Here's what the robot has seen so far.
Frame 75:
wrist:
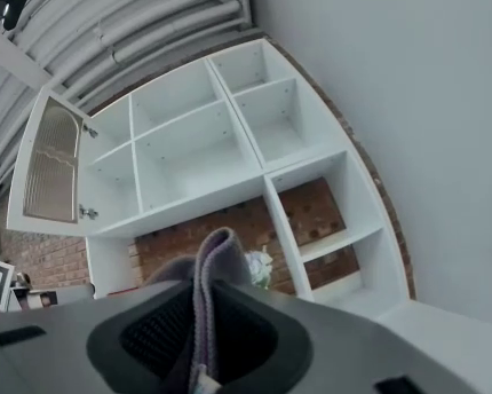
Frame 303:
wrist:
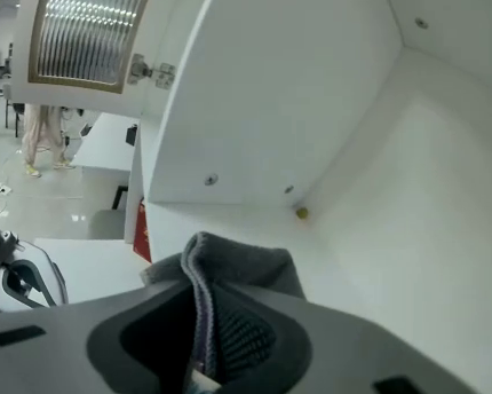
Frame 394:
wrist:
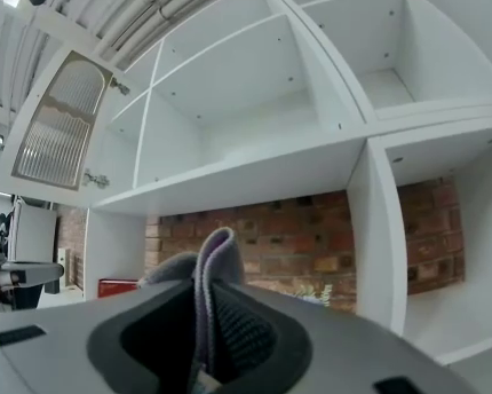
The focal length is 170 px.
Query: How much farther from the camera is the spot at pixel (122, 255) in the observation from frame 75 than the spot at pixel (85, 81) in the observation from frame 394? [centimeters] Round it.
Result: 24 cm
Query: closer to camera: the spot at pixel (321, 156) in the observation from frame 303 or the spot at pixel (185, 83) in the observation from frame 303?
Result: the spot at pixel (185, 83) in the observation from frame 303
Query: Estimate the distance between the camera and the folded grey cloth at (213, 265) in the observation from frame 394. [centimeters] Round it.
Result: ~11 cm
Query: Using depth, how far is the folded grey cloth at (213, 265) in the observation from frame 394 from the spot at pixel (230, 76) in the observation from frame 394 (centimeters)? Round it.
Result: ~48 cm
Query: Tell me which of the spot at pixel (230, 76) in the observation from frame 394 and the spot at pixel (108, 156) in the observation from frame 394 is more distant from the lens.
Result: the spot at pixel (108, 156) in the observation from frame 394
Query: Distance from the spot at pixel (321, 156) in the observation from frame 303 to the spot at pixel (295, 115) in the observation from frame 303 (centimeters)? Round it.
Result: ~9 cm
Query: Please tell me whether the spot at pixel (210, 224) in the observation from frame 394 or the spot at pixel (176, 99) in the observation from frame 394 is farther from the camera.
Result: the spot at pixel (210, 224) in the observation from frame 394
